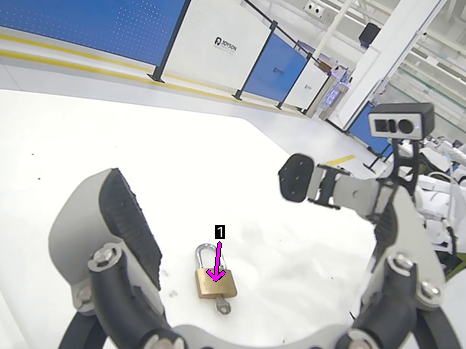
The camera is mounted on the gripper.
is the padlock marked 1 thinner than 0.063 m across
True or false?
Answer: True
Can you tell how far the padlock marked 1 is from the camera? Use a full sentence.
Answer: Looking through the camera, the padlock marked 1 is about 0.308 m away.
